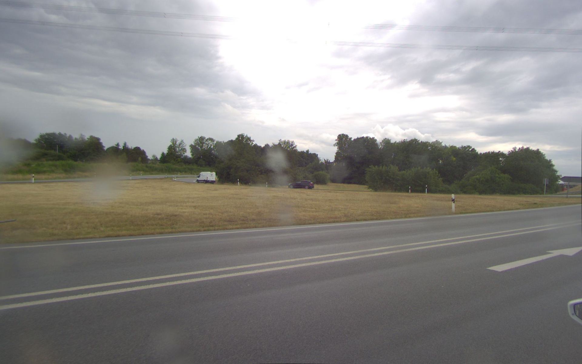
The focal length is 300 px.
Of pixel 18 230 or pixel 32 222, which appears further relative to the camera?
pixel 32 222

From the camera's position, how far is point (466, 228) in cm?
995

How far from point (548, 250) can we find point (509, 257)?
1.71 metres

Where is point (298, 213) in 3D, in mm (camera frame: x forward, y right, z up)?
(14062, 256, -1323)

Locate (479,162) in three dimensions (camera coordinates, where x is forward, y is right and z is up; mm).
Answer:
(69576, 43530, 4777)

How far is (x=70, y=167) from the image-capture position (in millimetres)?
68156

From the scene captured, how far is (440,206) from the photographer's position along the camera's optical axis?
19.4m

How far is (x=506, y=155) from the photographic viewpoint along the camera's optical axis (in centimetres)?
6690

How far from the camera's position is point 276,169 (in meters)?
71.5

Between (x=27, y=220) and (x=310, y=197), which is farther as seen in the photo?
(x=310, y=197)

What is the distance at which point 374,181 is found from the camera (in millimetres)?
61487

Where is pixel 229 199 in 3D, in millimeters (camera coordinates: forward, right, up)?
(19964, -4288, -955)

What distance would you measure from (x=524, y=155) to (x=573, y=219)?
67354mm

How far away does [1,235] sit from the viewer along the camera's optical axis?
782 centimetres

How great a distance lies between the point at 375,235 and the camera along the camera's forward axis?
829cm

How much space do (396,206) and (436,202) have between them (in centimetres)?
520

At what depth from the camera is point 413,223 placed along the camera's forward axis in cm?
1111

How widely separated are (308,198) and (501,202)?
1559cm

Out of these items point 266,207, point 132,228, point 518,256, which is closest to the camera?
point 518,256

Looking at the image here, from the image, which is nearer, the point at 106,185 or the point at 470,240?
the point at 470,240

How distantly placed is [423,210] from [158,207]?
14.2 m

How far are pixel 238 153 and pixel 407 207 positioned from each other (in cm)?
6431

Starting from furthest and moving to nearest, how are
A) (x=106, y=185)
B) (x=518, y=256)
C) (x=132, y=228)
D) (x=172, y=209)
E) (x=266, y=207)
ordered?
(x=106, y=185) > (x=266, y=207) > (x=172, y=209) > (x=132, y=228) > (x=518, y=256)
